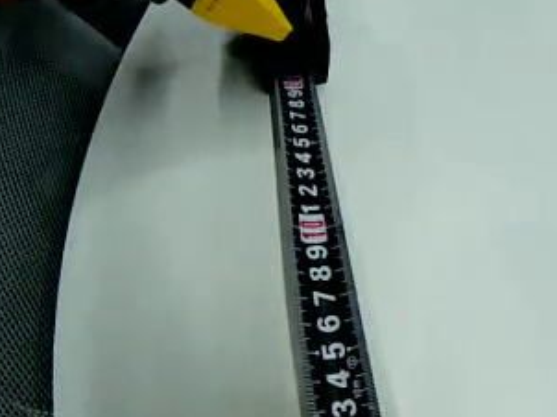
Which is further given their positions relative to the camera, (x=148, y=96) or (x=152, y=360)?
(x=148, y=96)

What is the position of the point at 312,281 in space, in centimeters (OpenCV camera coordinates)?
(1.3, 2.7, 14.3)

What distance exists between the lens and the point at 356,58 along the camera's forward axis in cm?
23.5

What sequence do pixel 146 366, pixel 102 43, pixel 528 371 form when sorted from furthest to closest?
pixel 102 43
pixel 146 366
pixel 528 371

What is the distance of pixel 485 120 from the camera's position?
186 mm

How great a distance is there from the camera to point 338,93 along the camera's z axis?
218 mm

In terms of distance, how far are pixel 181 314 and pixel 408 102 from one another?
0.16m

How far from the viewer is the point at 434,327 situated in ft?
0.44

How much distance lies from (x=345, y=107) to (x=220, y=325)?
13.1 cm

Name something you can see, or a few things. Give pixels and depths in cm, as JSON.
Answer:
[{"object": "narrow blade", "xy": [318, 262], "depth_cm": 14.7}]

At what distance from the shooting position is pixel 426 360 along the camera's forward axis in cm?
12.7

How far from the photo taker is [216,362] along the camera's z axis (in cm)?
14.6

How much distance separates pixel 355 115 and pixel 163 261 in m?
0.12

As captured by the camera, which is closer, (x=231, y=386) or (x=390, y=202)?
(x=231, y=386)

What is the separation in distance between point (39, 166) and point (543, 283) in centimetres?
30.4

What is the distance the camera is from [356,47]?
0.24m

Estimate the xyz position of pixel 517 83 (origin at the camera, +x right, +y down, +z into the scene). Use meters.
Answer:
(0.139, -0.085, 0.200)

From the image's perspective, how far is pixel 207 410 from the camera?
13.6 cm
